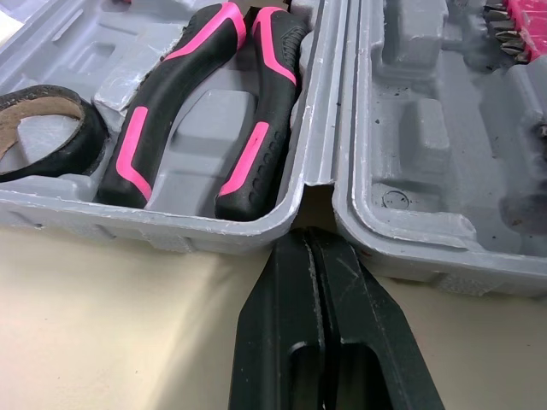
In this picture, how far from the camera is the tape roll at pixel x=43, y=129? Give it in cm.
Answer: 11 cm
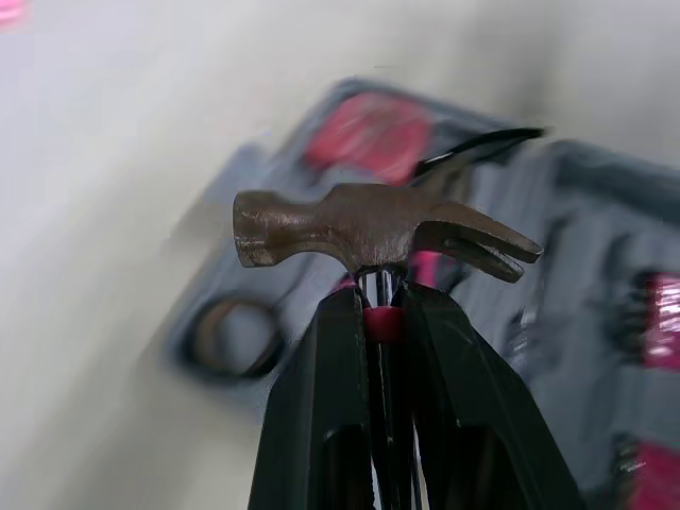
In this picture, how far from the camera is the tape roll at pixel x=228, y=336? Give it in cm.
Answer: 18 cm
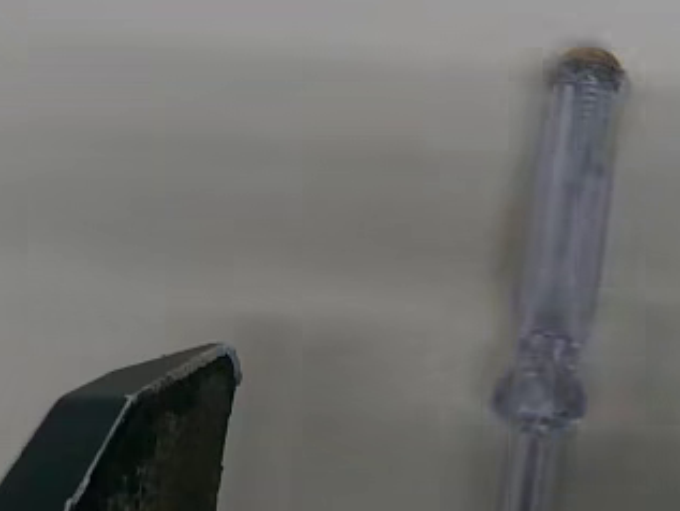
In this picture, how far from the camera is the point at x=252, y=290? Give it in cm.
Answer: 13 cm
